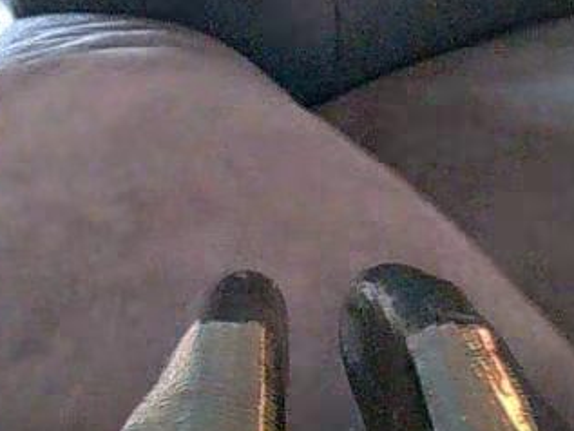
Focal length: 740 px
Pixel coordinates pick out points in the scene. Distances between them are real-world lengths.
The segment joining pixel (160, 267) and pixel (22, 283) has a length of 5 cm.
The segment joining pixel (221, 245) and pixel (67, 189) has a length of 9 cm.
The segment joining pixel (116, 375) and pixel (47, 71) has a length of 32 cm.
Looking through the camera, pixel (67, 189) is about 31 cm away.
